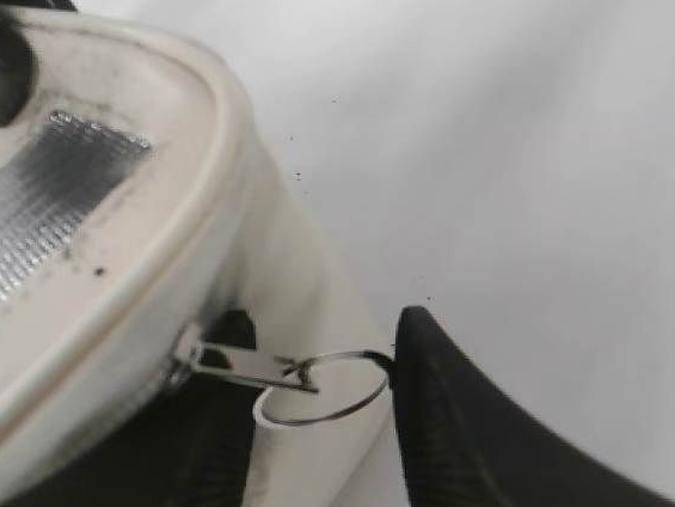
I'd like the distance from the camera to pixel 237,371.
around 0.096 meters

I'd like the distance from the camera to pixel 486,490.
around 0.064 meters

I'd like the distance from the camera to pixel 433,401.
around 0.088 meters

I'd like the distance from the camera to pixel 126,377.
around 0.085 meters

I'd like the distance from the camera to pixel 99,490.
around 0.064 meters

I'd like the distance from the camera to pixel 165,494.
around 0.064 meters

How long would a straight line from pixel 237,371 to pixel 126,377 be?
around 0.018 meters

